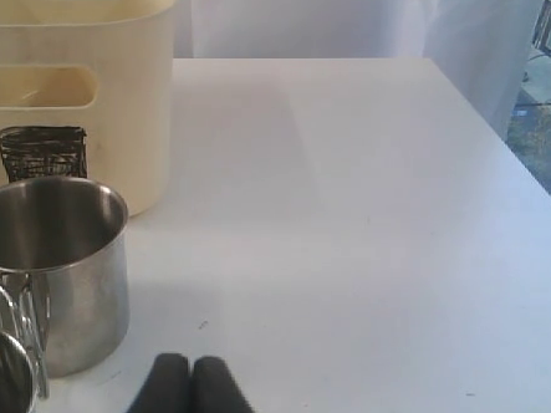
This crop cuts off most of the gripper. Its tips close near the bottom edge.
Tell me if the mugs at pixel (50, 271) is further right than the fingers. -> No
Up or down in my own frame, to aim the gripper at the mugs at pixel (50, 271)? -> Down
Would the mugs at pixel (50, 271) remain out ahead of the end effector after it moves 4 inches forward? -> Yes
